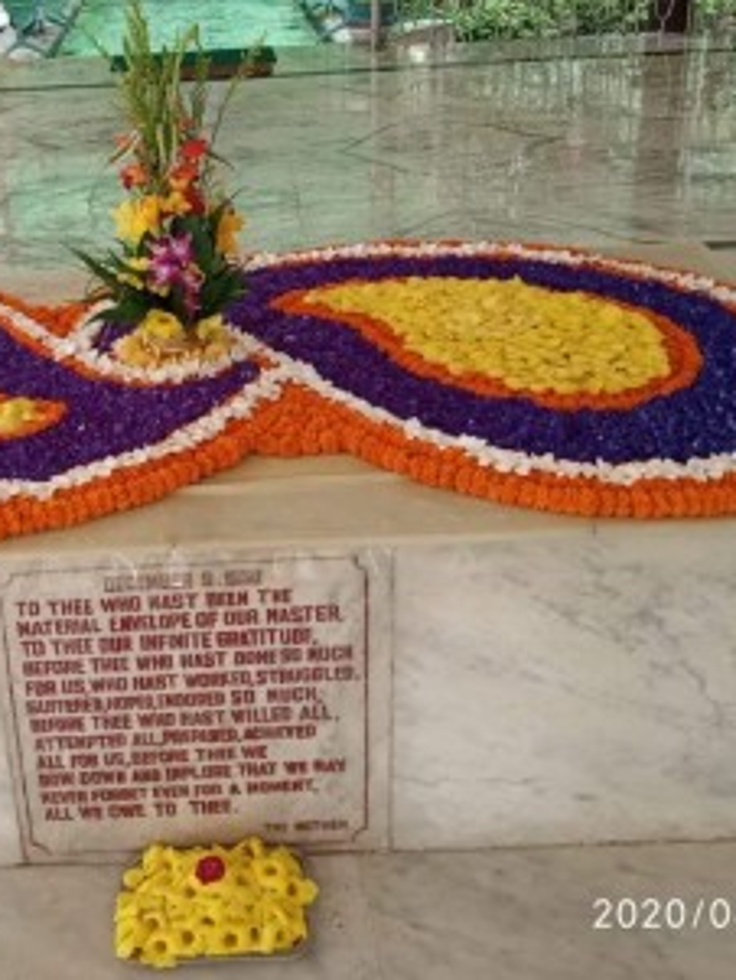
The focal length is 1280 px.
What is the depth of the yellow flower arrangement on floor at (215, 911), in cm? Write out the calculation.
Edge pixels: (114, 906), (318, 893)
Real size ≈ 29.3 cm
Apparent size = sqrt((318 - 114)^2 + (906 - 893)^2) = 204 px
Distance = focal length * real size / apparent size = 1280 * 29.3 / 204 = 183.8 cm
